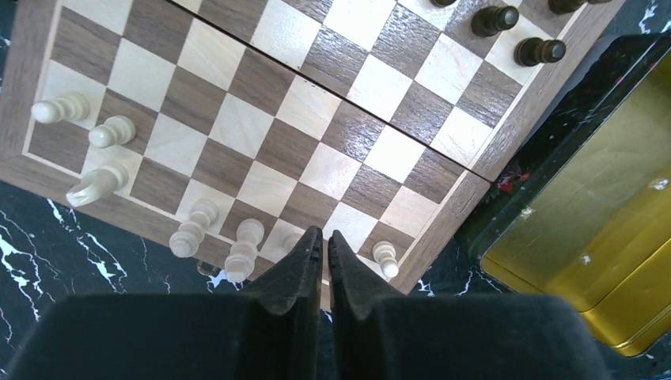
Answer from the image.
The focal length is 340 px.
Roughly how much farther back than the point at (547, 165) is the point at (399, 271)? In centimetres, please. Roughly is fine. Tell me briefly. The point at (399, 271) sits 5 centimetres further back.
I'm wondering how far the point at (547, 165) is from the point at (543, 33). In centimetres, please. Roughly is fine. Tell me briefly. Approximately 8 centimetres.
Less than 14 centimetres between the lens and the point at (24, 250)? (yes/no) No.
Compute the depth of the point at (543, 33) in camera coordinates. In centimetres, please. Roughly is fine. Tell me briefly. The depth is 19 centimetres.
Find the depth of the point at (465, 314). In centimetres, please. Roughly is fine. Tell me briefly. I'd estimate 3 centimetres.
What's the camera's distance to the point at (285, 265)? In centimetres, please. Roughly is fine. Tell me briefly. The camera is 10 centimetres from the point at (285, 265).
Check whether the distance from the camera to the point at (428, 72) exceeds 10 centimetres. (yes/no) Yes.
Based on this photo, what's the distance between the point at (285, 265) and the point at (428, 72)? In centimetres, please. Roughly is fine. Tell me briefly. I get 15 centimetres.
